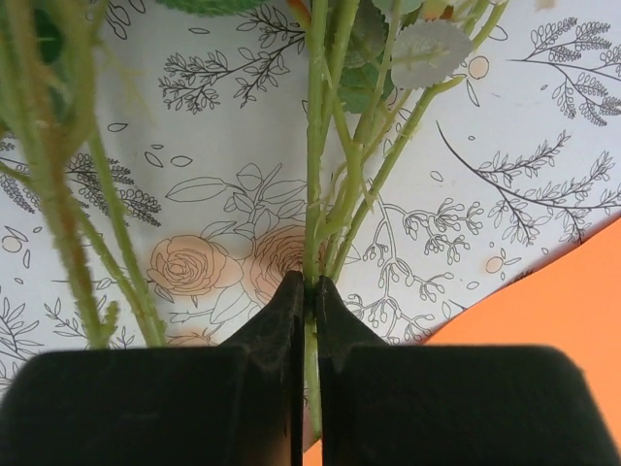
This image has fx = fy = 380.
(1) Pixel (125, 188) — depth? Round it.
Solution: 0.13 m.
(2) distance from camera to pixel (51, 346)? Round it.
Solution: It's roughly 0.14 m from the lens.
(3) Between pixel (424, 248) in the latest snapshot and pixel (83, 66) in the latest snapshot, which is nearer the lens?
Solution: It looks like pixel (83, 66) in the latest snapshot is nearer.
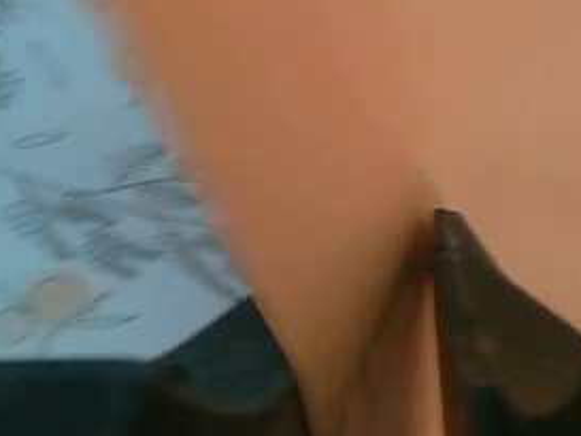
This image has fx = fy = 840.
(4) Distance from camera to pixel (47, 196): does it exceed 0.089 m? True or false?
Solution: true
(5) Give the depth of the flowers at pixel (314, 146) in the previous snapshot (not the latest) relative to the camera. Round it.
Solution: Looks like 0.13 m.
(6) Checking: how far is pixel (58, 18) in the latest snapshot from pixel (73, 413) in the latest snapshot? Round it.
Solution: Straight line: 0.19 m.
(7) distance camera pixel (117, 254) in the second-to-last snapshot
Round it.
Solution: Somewhere near 0.14 m.
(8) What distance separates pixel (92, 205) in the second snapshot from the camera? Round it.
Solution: About 0.21 m.
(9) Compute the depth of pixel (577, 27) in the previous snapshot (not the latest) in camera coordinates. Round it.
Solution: The depth is 0.14 m.
